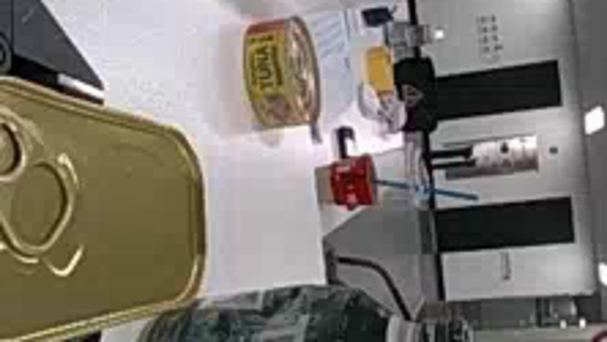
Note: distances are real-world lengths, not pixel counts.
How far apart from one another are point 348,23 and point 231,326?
1.110 metres

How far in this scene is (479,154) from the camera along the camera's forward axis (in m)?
9.084

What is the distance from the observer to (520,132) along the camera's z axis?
8885mm

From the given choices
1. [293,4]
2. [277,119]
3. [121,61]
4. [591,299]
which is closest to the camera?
[121,61]

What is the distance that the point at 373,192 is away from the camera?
89.0cm

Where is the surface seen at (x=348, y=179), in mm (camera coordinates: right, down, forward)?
(69, 13, 890)

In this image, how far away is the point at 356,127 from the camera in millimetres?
1280

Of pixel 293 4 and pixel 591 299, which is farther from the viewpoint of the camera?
pixel 591 299

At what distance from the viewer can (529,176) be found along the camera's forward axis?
8.847 m

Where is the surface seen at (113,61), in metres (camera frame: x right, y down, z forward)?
(-0.079, -0.046, 0.259)

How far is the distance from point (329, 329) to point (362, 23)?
1340 mm

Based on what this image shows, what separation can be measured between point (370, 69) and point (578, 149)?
816.0 cm

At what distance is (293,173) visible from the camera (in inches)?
18.79

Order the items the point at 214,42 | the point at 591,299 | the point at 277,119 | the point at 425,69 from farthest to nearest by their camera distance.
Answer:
the point at 591,299, the point at 425,69, the point at 277,119, the point at 214,42

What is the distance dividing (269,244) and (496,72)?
29.905ft

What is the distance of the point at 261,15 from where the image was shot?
0.444 m

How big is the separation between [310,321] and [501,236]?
935.1 centimetres

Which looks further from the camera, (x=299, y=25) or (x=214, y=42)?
(x=299, y=25)

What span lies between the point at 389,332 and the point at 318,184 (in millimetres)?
695

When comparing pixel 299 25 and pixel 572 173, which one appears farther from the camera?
pixel 572 173

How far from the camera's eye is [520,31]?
8714 mm

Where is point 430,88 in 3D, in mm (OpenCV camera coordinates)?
(410, -262, 1900)

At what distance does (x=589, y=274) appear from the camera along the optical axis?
8571 mm
